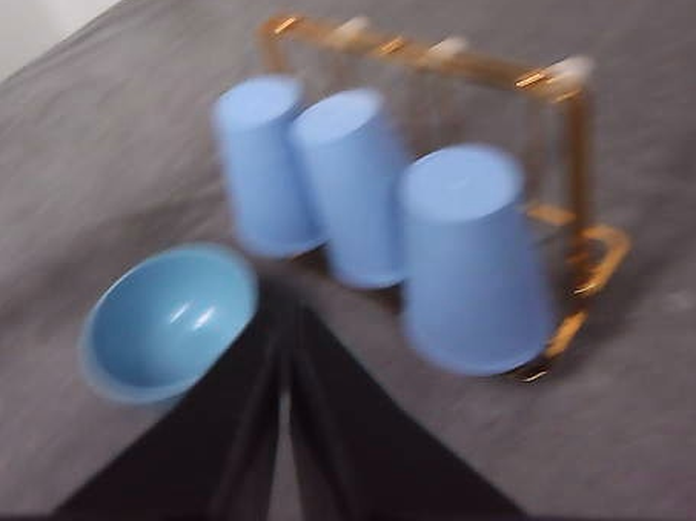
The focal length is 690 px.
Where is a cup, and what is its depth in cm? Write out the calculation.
Position in the image: (478, 317)
Edge pixels: (474, 144), (479, 373)
Apparent span = √((479 - 474)² + (373 - 144)²) = 229 px
True span ≈ 12.7 cm
Depth = focal length × true span / apparent span = 690 × 12.7 / 229 = 38.3 cm
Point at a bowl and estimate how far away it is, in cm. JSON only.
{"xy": [157, 329], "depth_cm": 50.7}
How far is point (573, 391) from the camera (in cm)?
40.2
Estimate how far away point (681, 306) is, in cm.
42.1
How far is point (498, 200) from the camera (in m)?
0.333
